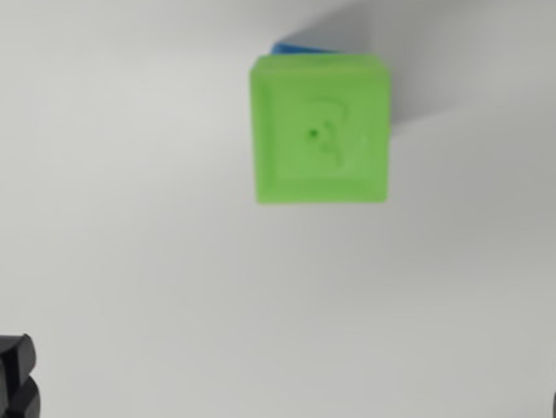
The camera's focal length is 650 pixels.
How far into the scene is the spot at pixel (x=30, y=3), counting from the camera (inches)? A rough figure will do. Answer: About 14in
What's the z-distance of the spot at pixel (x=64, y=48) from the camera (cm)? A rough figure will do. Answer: About 36cm
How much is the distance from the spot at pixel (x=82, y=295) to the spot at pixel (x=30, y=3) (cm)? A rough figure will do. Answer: About 17cm
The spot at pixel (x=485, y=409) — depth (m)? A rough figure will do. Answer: About 0.42m
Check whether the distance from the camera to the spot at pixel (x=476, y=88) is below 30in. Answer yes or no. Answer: Yes
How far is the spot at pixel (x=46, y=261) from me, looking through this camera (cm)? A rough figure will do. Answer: About 40cm
